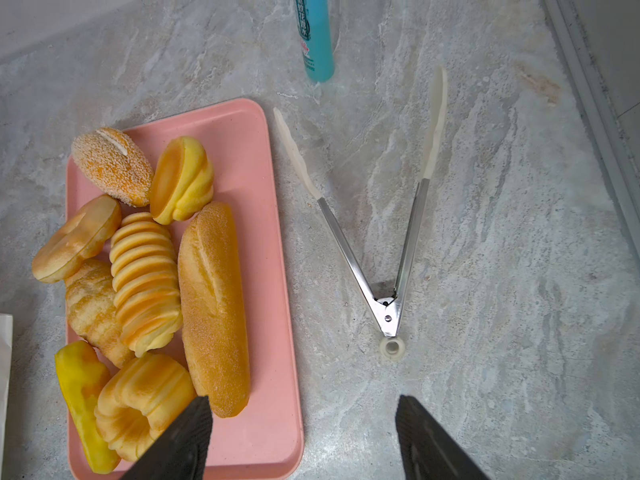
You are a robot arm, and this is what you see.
I want to know how far the point at (367,140) is from the camera. Answer in centimeters.
=> 30.7 cm
I want to know how far the point at (3,239) is from the camera. Answer in centimeters.
=> 33.7 cm
I want to know how far the point at (244,112) is from the camera. Answer in centimeters.
=> 32.5 cm
